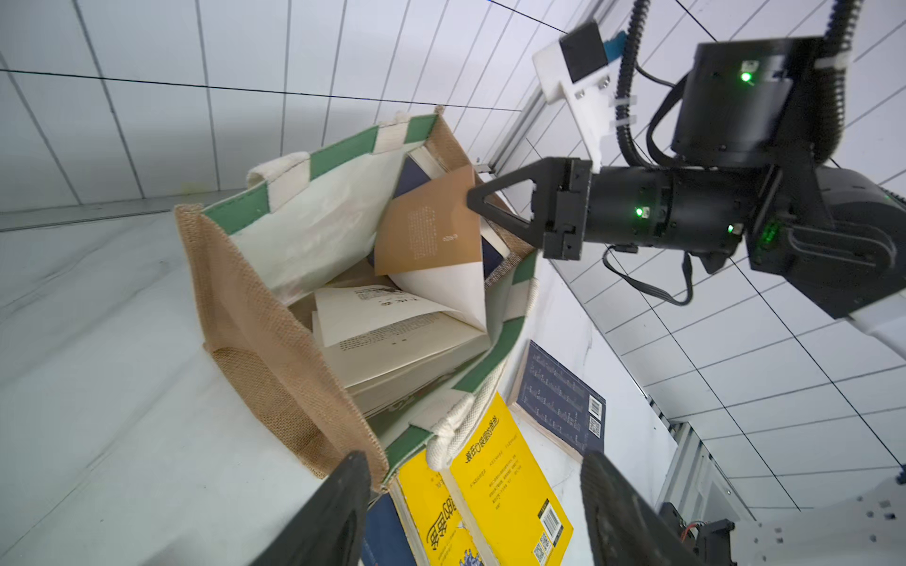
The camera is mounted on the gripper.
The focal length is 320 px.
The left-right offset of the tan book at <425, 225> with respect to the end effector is 4.3 centimetres to the left.
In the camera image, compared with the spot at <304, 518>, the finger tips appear higher.
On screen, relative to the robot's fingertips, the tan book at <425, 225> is higher.
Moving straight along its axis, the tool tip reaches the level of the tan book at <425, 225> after 24.5 centimetres.
